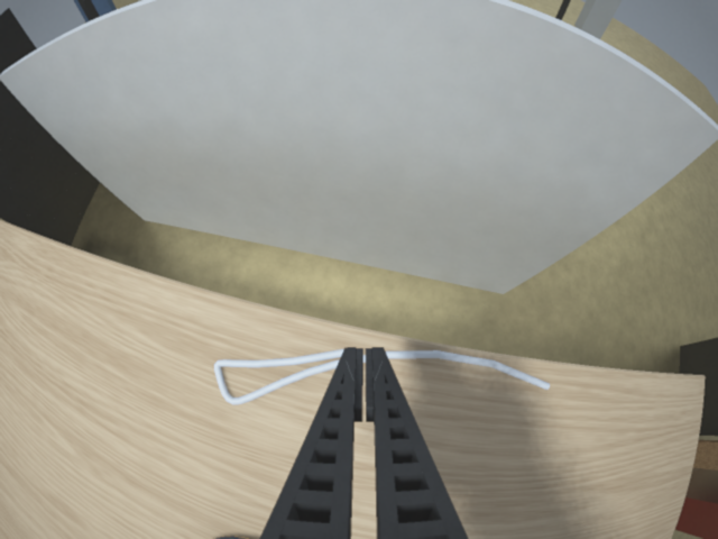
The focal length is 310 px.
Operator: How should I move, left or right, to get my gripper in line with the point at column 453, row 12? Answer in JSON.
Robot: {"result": "right"}
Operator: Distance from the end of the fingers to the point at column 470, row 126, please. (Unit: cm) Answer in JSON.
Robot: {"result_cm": 37.0}
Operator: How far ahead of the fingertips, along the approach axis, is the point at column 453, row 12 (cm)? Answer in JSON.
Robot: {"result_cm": 20.4}
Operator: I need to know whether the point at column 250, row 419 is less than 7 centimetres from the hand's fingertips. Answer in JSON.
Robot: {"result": false}
